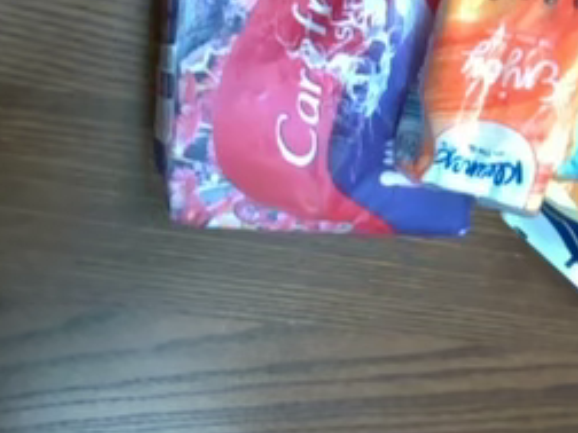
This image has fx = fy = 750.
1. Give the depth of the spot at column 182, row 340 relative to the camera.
Approx. 33.5 cm
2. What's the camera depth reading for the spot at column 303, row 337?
Approx. 34.7 cm
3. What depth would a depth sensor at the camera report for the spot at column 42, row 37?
Approx. 29.5 cm
